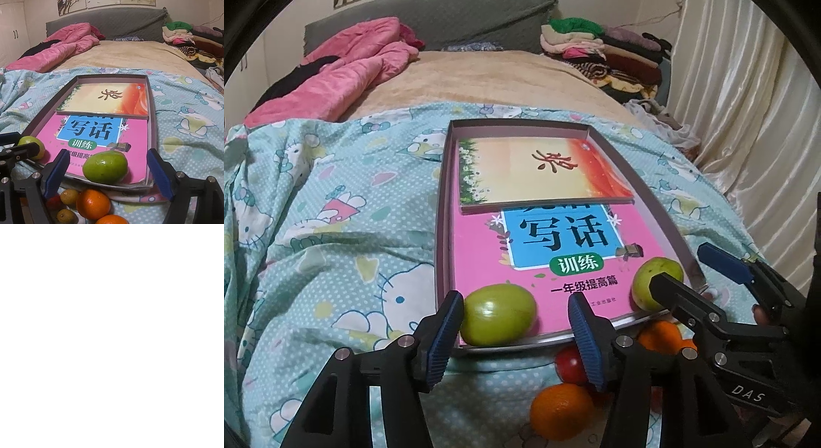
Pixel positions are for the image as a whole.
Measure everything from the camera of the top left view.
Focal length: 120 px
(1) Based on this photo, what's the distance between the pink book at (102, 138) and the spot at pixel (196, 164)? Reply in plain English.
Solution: They're about 16 cm apart.
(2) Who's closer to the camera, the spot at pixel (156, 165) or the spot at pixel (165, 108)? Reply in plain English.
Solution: The spot at pixel (156, 165) is closest.
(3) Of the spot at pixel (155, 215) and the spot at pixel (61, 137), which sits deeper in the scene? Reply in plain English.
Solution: The spot at pixel (61, 137) is more distant.
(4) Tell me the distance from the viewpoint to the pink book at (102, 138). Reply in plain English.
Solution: Roughly 20 cm.
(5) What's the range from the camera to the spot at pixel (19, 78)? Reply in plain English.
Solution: Around 39 cm.
